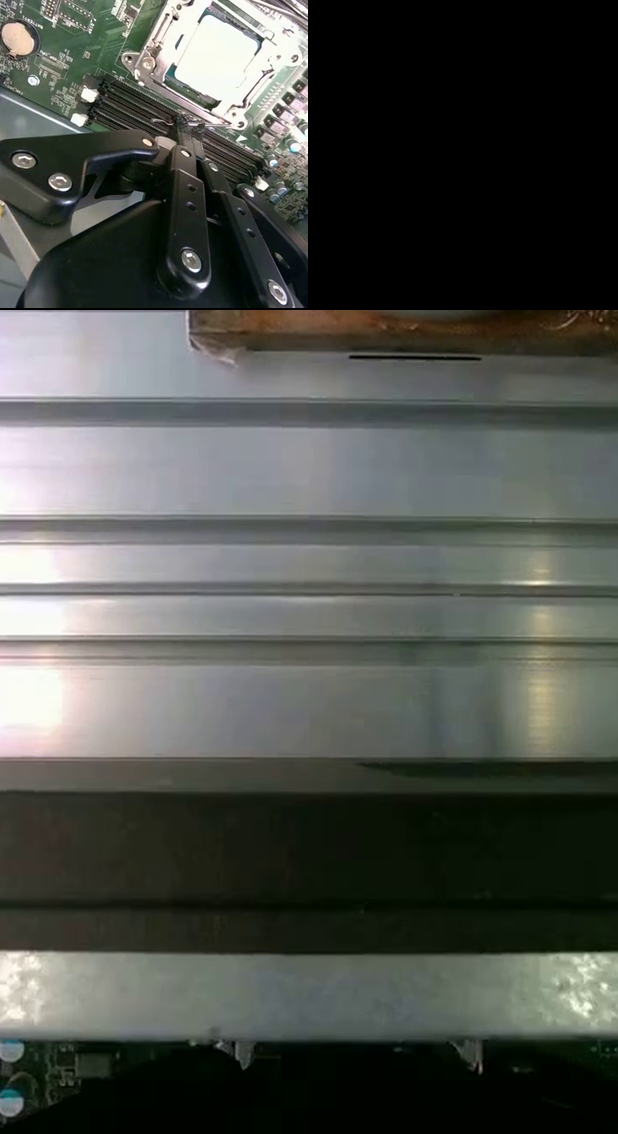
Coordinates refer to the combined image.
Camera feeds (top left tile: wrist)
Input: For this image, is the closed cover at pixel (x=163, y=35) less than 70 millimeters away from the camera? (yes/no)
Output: No
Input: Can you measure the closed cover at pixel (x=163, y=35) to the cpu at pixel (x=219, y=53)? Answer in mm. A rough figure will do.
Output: 37
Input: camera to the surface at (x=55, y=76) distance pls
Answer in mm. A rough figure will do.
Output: 180
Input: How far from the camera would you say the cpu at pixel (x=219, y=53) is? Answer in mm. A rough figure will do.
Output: 157
